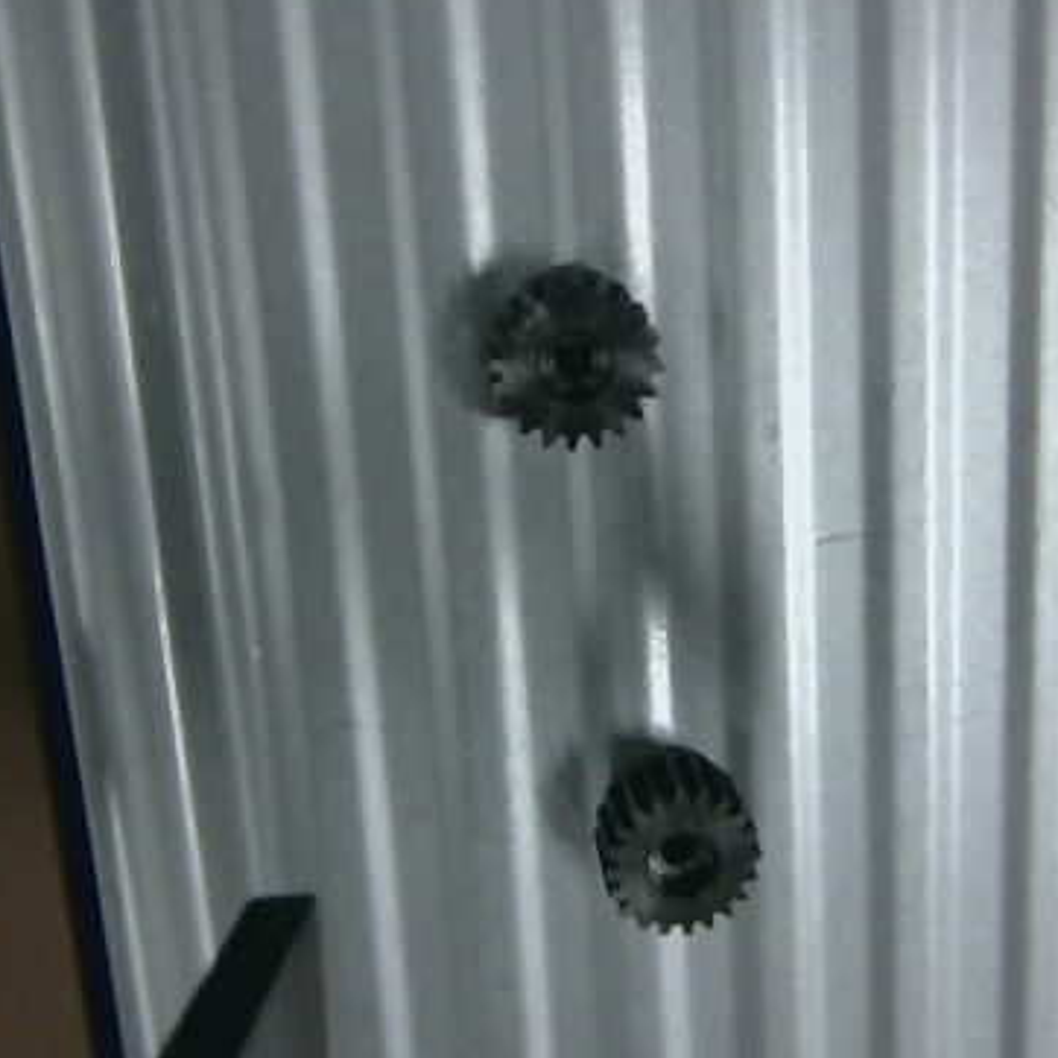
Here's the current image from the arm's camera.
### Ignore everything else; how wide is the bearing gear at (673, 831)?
2.1 cm

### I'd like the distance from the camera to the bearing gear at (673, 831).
18.4 cm

